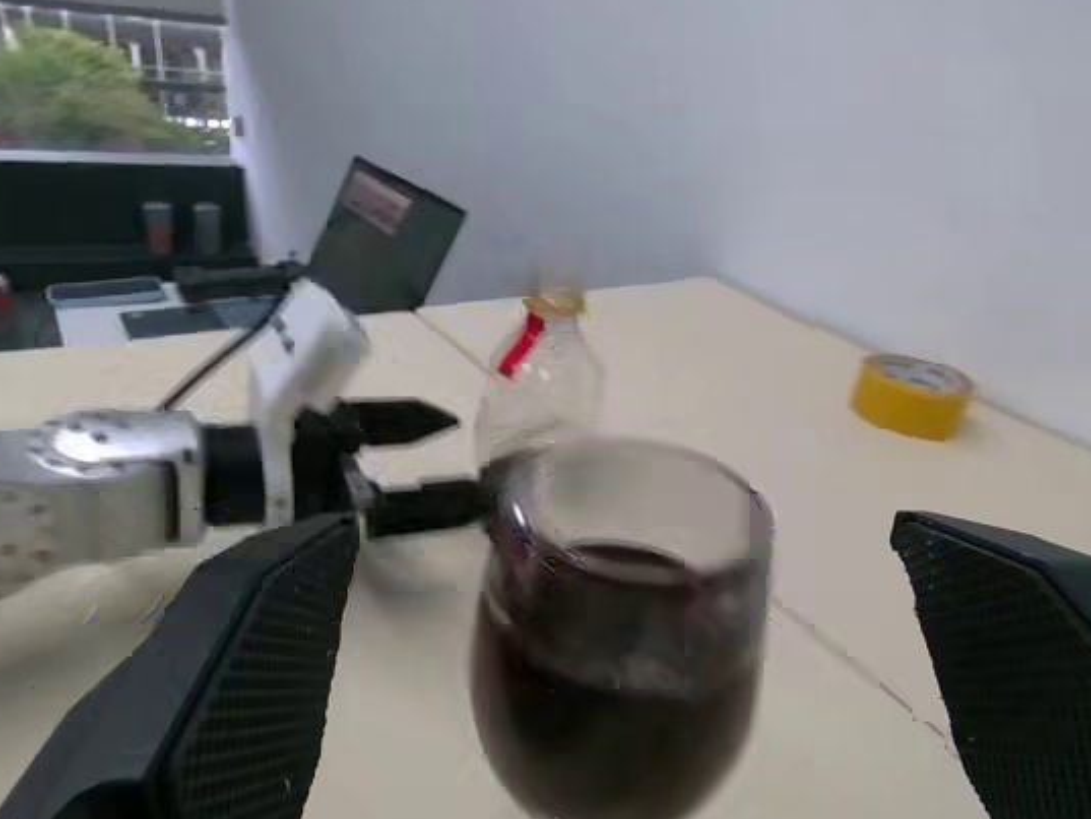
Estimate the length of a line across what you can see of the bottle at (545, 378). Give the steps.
True size ≈ 5.4 cm
Edges: (490, 378), (602, 378)
Apparent size = 602 − 490 = 112 px
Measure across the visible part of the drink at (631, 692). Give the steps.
True size ≈ 6.2 cm
Edges: (475, 689), (755, 696)
Apparent size = √((755 − 475)² + (696 − 689)²) = 280 px
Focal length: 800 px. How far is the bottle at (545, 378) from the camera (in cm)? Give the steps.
Distance = focal length × true size / apparent size = 800 × 5.4 / 112 = 38.6 cm
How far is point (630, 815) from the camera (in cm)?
17.0
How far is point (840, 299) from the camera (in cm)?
78.2
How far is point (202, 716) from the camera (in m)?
0.061
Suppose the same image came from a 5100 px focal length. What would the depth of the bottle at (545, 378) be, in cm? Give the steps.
Distance = focal length × true size / apparent size = 5100 × 5.4 / 112 = 245.9 cm
